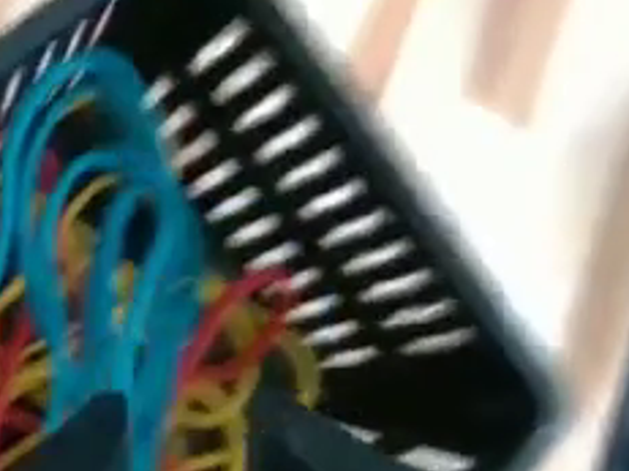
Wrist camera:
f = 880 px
- How much distance separates the camera from point [121, 279]?
- Close to 17.0 centimeters.
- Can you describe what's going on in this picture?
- A slotted black container holds a tangle of stretchy-looking loops in blue, red and yellow. Dark shapes, possibly the gripper's fingers, reach in from the bottom edge. The picture is blurry, and the surface beyond the container is pale with some brownish patches.
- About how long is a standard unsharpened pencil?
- A standard unsharpened pencil is about 19 centimetres long.
- distance point [494, 349] and the black slotted bin at [385, 298]
- Estimated: 2.1 centimeters.
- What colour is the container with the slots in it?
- Black
- Tell me the depth offset from point [317, 453] to the black slotted bin at [385, 298].
- Roughly 8.7 centimeters farther from the camera.
